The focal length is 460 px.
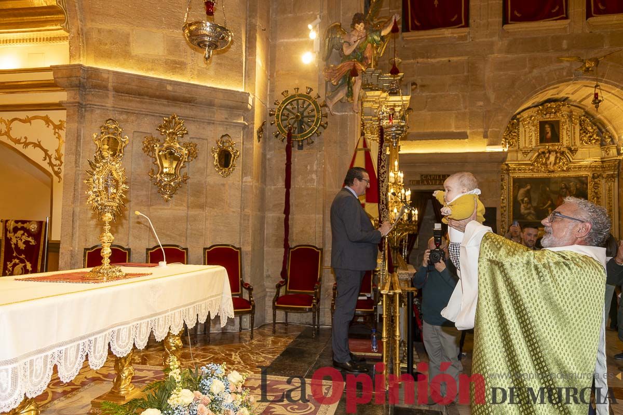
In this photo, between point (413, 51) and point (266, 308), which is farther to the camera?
point (413, 51)

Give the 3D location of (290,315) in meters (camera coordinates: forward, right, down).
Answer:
(7.38, -0.33, 1.73)

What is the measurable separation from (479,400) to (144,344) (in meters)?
2.27

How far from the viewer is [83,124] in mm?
6273

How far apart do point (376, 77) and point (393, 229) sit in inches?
129

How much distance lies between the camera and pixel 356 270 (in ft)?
15.9

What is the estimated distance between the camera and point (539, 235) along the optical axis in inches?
560

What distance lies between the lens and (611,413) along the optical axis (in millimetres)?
3607

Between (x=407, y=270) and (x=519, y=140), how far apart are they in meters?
12.9

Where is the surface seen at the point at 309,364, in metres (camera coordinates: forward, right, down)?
(5.12, -0.02, 1.74)

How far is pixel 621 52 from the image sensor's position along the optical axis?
1316 cm

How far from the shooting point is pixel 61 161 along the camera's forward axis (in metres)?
7.63

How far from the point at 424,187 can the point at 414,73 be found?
11.9ft

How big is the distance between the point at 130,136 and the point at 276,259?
2.92m

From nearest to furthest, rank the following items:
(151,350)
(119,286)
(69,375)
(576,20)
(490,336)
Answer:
(490,336), (69,375), (119,286), (151,350), (576,20)

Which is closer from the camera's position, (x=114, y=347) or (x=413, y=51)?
(x=114, y=347)

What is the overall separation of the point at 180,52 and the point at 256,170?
6.81ft

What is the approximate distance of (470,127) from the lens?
46.3 feet

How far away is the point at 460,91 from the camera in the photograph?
14.2 m

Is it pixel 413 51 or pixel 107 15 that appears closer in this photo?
pixel 107 15

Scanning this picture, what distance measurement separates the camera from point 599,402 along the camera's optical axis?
7.32 feet

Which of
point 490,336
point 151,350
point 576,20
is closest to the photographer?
point 490,336

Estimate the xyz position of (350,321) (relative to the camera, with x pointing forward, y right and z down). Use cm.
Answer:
(487, 41, 120)
